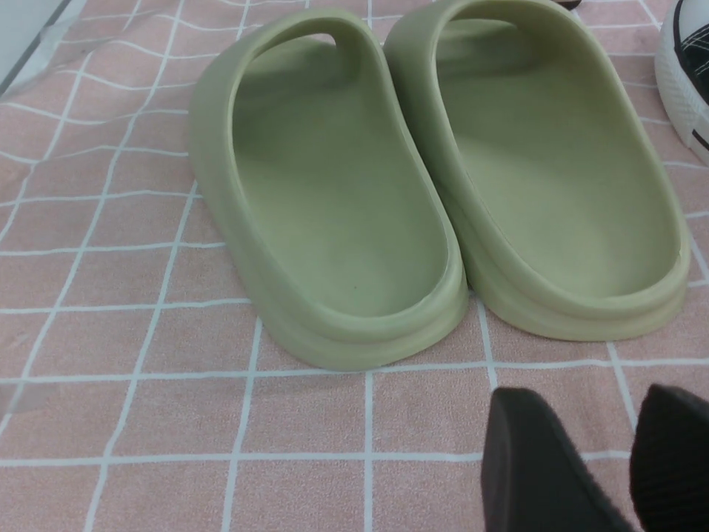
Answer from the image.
**Question:** How far does the surface at 662,112 lie from the point of view of this shot?
[A] 21.4 cm [B] 38.5 cm
**Answer:** [B] 38.5 cm

**Question:** How far does the surface at 340,226 lie from the point of view of this shot?
[A] 14.2 cm [B] 6.5 cm [C] 31.0 cm [D] 3.0 cm
**Answer:** [C] 31.0 cm

**Question:** How far does the surface at 75,66 lie from the point of view of this shot?
[A] 86.3 cm [B] 45.4 cm
**Answer:** [B] 45.4 cm

**Question:** How far does the surface at 617,259 lie from the point of view of this shot?
[A] 28.0 cm [B] 53.7 cm
**Answer:** [A] 28.0 cm

**Question:** How far does the surface at 676,252 lie from the point of view of this shot?
[A] 26.5 cm [B] 55.0 cm [C] 114.0 cm [D] 12.8 cm
**Answer:** [A] 26.5 cm

**Question:** How far does the surface at 240,461 lie from the point of view of this shot?
[A] 24.5 cm [B] 34.9 cm
**Answer:** [A] 24.5 cm

**Question:** is the camera less than 17 cm away from the surface at 118,142
[A] Yes [B] No
**Answer:** [B] No

